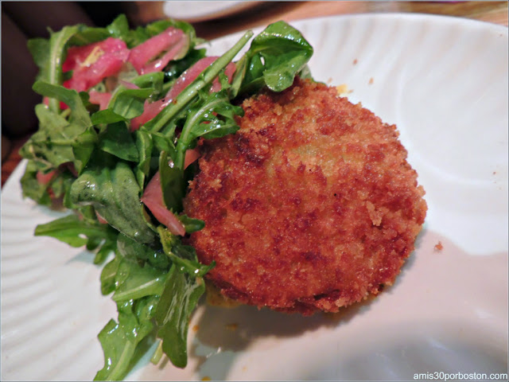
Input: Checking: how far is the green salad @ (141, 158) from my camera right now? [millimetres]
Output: 170 millimetres
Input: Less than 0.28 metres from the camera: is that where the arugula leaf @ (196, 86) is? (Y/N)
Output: Y
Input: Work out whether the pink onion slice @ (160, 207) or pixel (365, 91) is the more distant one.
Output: Pixel (365, 91)
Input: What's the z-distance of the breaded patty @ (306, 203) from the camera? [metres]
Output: 0.156 metres
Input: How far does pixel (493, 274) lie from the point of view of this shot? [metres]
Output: 0.156 metres
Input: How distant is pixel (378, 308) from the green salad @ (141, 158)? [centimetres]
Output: 9.8 centimetres
